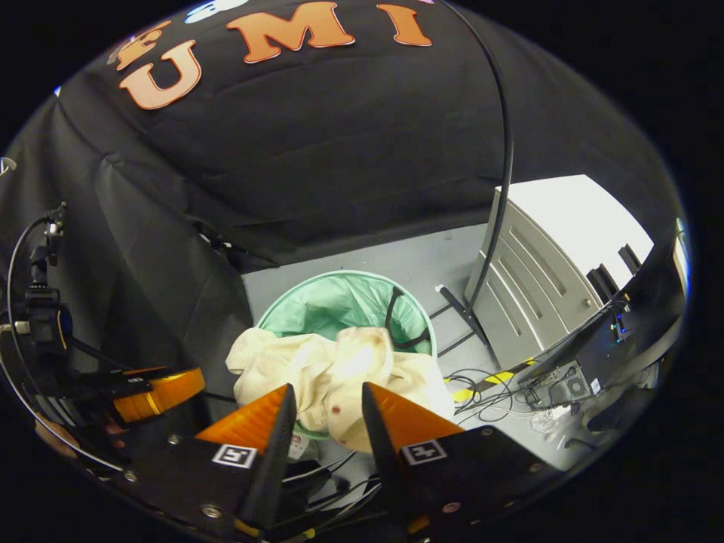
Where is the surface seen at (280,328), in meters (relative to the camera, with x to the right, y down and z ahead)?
(-0.185, 0.151, 0.521)

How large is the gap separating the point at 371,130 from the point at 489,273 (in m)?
0.681

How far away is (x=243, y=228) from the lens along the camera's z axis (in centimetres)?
93.8

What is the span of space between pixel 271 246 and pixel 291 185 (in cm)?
34.5

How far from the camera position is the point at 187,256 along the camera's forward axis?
0.824m

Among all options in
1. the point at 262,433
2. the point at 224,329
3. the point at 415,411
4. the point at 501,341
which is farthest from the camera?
the point at 224,329

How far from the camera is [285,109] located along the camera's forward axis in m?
0.619

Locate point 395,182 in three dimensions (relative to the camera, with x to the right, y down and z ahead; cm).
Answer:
(14.9, -41.5, 93.2)

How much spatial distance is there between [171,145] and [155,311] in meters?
0.725

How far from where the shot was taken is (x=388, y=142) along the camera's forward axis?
2.607 feet

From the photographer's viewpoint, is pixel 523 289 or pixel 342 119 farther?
pixel 342 119

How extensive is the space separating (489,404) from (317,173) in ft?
3.783

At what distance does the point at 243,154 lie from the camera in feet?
2.307

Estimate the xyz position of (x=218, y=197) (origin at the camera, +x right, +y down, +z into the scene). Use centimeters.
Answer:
(-56.1, -34.8, 80.0)

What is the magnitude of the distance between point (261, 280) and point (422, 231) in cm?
83.9

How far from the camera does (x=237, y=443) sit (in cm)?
6.6

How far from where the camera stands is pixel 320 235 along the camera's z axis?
1.080m

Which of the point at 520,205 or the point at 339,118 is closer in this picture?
the point at 520,205

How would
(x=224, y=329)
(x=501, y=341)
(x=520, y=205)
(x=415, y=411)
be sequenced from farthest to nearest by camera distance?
1. (x=224, y=329)
2. (x=501, y=341)
3. (x=520, y=205)
4. (x=415, y=411)

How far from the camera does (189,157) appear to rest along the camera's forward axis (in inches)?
24.74

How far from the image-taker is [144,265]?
0.635 m

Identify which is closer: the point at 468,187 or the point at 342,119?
the point at 342,119

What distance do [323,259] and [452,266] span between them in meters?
0.604
